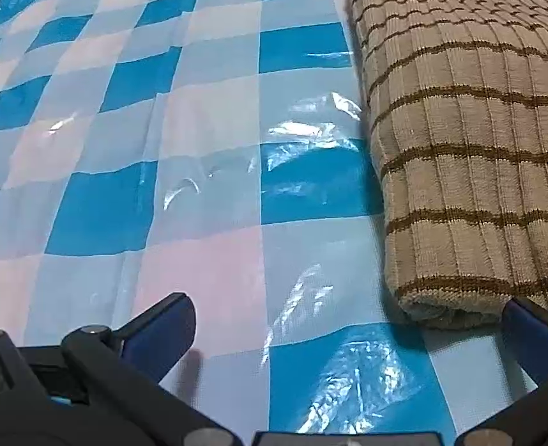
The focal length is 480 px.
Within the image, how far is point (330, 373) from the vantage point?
154 millimetres

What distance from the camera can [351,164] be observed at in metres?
0.219

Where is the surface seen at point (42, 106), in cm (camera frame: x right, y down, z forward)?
(-16.8, -7.8, 30.4)

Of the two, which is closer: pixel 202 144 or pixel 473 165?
pixel 473 165

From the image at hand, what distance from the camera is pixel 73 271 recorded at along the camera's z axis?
8.19 inches

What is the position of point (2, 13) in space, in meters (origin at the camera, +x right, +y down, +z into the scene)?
(-0.331, -0.233, 0.455)

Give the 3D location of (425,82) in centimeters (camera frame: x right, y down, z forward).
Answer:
(6.0, -5.7, 17.9)

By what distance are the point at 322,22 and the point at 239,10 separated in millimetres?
74

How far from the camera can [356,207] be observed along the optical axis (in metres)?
0.201

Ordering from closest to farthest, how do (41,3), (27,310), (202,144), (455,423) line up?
(455,423), (27,310), (202,144), (41,3)

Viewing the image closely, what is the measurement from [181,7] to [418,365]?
0.337 m

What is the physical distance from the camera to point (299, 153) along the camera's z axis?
9.03 inches

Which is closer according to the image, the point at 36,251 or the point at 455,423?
the point at 455,423

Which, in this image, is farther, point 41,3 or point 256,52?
point 41,3

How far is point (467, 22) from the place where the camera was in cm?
19.9

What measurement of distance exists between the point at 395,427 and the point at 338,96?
0.176 metres

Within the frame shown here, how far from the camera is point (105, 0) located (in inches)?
16.27

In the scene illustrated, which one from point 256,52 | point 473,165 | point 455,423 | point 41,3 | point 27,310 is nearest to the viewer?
point 455,423

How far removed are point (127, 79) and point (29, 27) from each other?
20.5cm

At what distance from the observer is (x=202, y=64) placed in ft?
0.968

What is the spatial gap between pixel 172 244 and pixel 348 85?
0.130m

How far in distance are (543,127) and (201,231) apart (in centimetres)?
15.2

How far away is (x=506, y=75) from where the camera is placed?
0.565 feet
